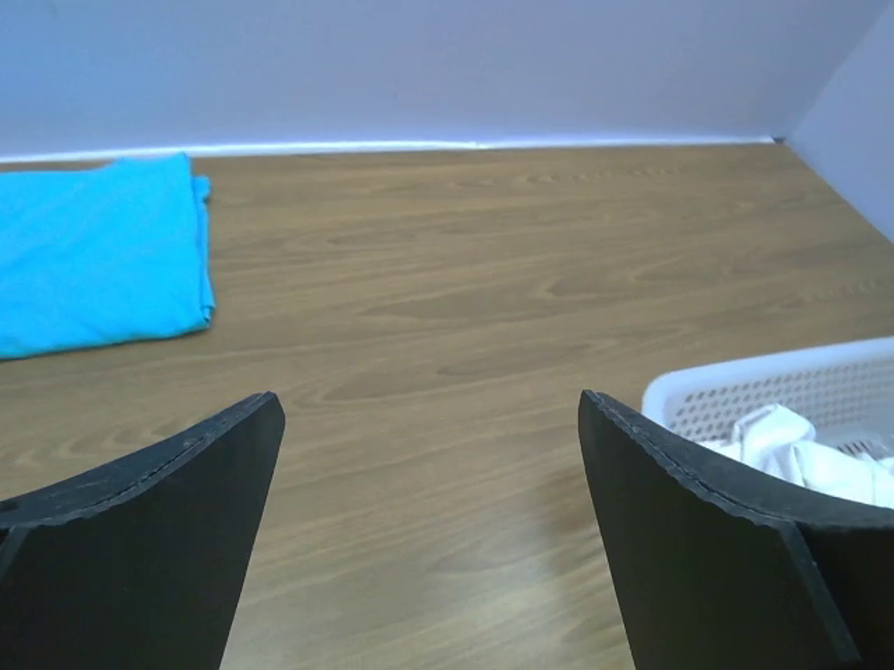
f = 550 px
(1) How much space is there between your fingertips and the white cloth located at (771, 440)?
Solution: about 0.339 m
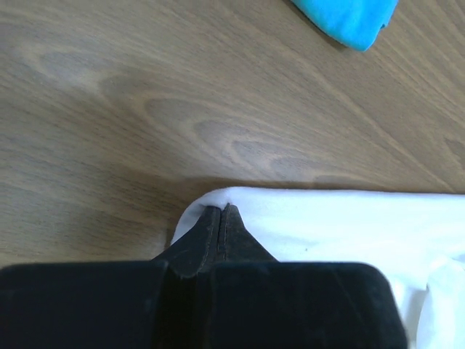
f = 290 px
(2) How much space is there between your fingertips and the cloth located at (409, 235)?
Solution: about 0.157 m
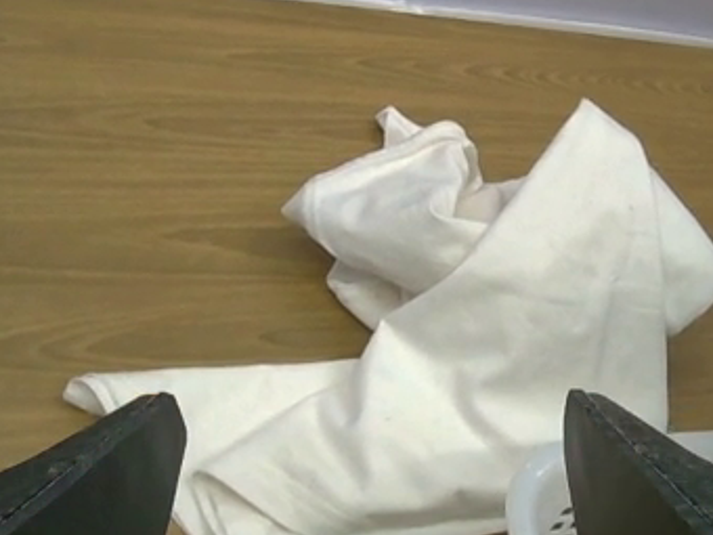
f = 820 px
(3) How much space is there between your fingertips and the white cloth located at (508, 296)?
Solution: about 0.295 m
